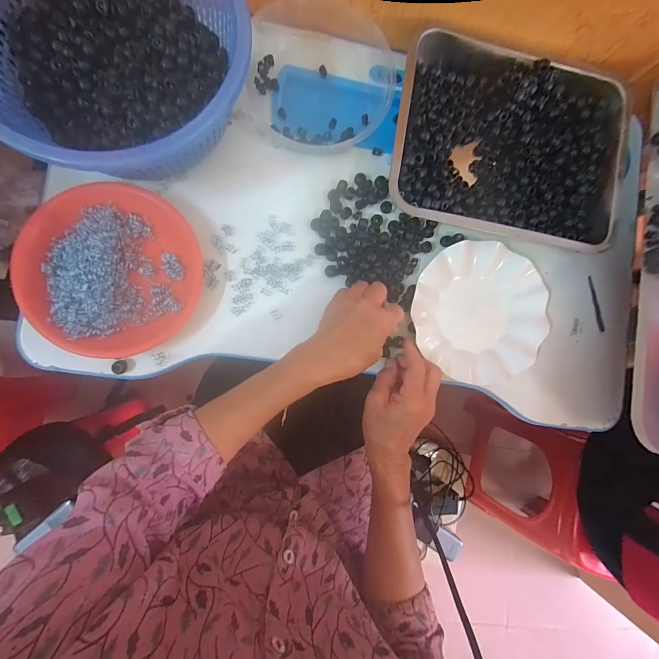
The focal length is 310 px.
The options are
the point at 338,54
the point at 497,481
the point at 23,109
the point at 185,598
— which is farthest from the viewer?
the point at 497,481

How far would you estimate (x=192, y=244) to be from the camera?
14.54 inches

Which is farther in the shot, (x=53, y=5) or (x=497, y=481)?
(x=497, y=481)

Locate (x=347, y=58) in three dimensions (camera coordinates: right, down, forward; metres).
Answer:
(0.024, -0.361, 0.417)

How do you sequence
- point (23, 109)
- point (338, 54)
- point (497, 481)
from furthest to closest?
point (497, 481) → point (338, 54) → point (23, 109)

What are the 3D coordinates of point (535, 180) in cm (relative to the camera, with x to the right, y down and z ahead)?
(27.5, -19.9, 41.9)

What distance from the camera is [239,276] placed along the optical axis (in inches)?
15.52

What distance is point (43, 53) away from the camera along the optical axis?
333 mm

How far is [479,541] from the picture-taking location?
1.19 m

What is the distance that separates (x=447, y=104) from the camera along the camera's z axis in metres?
0.42

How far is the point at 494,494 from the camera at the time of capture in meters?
1.13

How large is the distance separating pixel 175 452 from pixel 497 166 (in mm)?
521

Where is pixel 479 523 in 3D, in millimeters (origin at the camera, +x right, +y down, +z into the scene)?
(573, 745, 1200)

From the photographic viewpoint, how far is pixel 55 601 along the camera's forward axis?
19.2 cm

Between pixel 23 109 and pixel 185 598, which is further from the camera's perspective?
pixel 23 109

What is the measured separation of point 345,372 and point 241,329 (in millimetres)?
156

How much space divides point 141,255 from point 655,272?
609 mm

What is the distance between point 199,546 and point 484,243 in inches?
18.73

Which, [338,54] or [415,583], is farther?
[338,54]

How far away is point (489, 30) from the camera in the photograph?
1.266 feet

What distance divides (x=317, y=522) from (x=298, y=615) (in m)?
0.13

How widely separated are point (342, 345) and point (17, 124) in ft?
1.31

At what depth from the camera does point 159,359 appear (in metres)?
0.38
